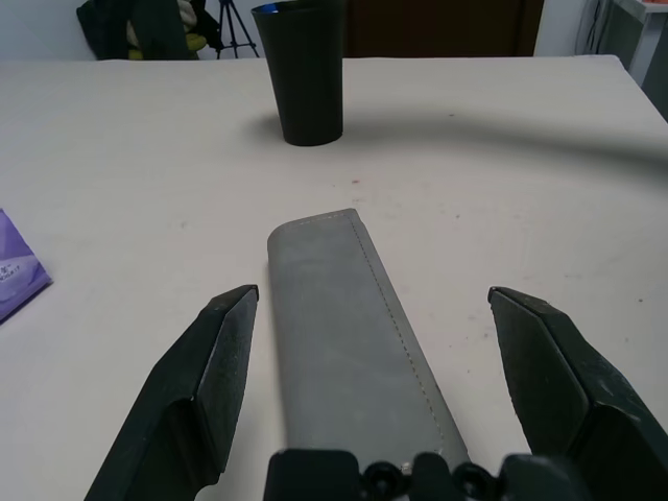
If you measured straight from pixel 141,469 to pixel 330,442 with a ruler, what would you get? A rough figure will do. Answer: 8 cm.
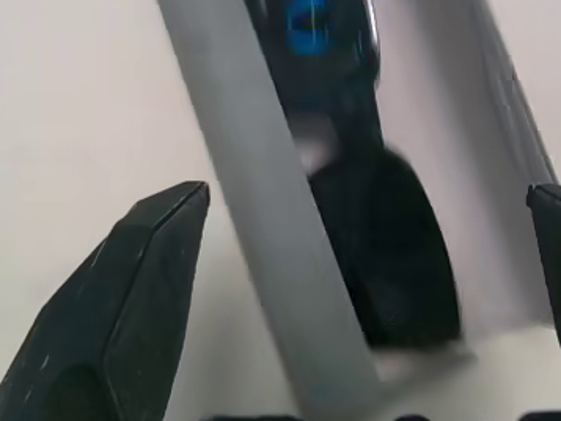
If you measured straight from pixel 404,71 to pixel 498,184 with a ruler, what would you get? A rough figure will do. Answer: 5 cm.
